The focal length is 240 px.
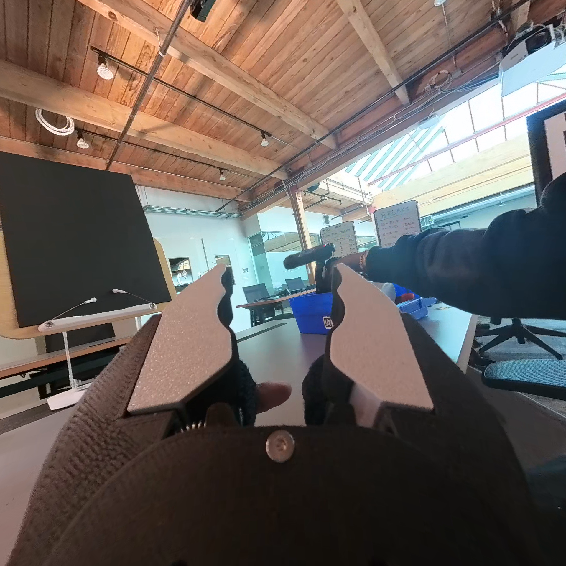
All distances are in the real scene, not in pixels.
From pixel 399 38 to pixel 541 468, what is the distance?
4183 millimetres

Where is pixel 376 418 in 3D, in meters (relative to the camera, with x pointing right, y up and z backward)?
(0.025, -0.036, -0.063)

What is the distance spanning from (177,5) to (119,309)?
297.4 centimetres

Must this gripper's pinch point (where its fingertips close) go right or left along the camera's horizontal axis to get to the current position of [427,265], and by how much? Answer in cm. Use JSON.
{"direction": "right", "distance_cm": 22.9}

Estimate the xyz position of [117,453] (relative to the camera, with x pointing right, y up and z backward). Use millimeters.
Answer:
(-36, -37, -52)

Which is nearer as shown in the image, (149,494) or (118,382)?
(149,494)

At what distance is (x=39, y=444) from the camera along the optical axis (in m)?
0.313

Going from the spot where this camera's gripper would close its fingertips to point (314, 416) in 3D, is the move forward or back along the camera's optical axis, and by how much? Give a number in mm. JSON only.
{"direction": "forward", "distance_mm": 93}

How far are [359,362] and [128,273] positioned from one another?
693 mm

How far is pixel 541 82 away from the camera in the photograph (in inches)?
150.27

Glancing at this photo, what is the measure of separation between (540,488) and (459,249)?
27.2cm

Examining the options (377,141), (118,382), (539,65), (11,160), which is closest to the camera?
(118,382)

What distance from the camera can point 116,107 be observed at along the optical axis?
9.409ft

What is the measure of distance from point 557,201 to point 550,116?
427 mm

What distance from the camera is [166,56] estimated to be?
2472 millimetres

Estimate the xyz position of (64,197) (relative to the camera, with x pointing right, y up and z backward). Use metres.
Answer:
(-0.551, 0.215, -0.599)

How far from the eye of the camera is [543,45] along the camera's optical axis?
89.13 inches

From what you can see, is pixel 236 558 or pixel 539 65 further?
pixel 539 65

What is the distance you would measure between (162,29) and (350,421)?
323.9 centimetres

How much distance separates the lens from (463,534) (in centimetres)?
3.9

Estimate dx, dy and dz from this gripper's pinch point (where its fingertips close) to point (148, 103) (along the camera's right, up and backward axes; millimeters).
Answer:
(-1692, 2255, -2850)

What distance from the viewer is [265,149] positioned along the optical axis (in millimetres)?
4500

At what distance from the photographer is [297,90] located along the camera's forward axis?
3.273 meters

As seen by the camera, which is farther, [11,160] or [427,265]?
[11,160]

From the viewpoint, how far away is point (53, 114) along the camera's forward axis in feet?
9.079

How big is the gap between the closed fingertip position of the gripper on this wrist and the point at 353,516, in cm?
11.5

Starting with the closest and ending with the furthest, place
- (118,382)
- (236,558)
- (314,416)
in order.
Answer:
(236,558)
(118,382)
(314,416)
